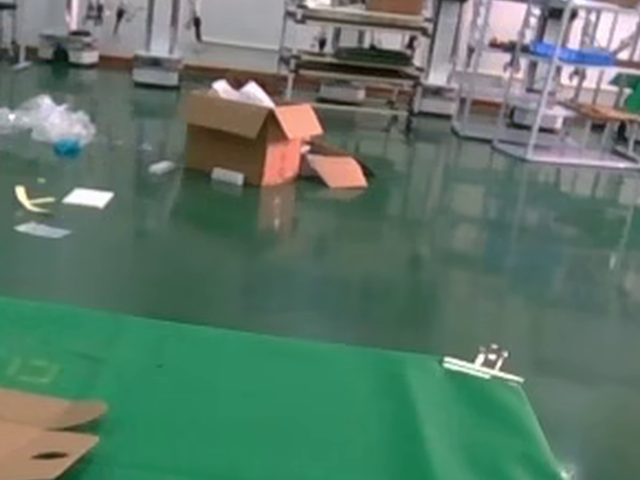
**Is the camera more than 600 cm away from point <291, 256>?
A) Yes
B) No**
B) No

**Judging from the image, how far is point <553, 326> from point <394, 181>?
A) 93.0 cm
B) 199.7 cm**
B) 199.7 cm

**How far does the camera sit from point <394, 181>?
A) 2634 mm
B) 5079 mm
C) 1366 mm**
B) 5079 mm

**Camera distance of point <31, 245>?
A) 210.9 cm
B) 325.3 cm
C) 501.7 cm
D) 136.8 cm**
B) 325.3 cm

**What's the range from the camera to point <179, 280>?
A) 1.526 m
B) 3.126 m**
B) 3.126 m

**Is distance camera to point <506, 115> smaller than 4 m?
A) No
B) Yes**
A) No

